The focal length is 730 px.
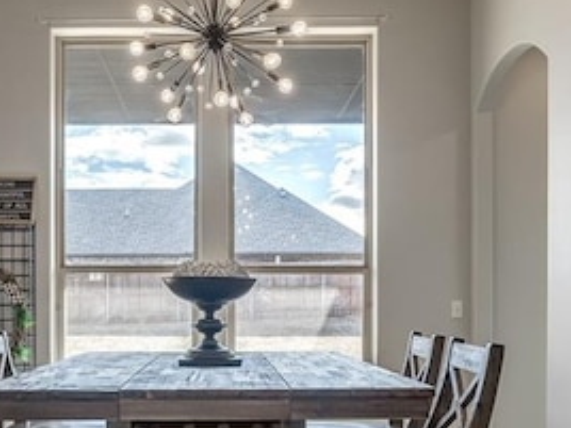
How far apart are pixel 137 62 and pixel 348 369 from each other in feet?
10.5

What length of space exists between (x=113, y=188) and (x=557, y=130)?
2.75 metres

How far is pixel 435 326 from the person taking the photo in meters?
4.97

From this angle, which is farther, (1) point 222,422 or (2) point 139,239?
(2) point 139,239

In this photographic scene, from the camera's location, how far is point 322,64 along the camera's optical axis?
5253 mm

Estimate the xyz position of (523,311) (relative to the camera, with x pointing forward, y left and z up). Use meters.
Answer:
(4.91, -1.53, -0.66)

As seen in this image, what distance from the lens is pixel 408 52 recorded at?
5193 mm

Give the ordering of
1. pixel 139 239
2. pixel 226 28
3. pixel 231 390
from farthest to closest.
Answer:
pixel 139 239
pixel 226 28
pixel 231 390

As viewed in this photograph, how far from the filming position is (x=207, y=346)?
287 centimetres

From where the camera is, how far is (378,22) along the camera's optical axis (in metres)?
5.18

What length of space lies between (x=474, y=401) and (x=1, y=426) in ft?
5.53

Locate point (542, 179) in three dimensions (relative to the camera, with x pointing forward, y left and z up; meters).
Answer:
(5.06, -1.65, 0.19)

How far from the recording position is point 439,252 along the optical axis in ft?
16.5

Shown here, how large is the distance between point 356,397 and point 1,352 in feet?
5.14

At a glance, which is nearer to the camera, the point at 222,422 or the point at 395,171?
the point at 222,422

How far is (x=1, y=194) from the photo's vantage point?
4.81 m

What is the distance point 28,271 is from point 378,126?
99.0 inches

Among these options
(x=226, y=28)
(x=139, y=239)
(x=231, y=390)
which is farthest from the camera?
(x=139, y=239)

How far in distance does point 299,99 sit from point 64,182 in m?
1.70

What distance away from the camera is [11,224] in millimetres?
4765

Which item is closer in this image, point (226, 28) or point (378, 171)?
point (226, 28)

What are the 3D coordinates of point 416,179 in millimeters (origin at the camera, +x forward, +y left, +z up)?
(5083, -855, 202)

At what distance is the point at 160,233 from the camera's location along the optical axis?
499cm
